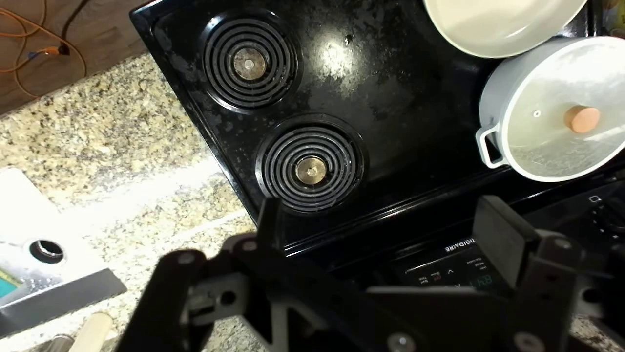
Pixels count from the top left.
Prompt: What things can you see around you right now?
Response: I can see a black coil-burner stove, a white pot with a glass lid, a cream pan, a speckled granite countertop and an orange cord on the floor.

Prompt: Tell me how far into the scene the round cream pan located at (506,24) sits, measured from the camera.
Response: 0.621 meters

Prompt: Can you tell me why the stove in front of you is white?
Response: It isn't white; the stove is black.

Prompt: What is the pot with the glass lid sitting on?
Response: On the black stove.

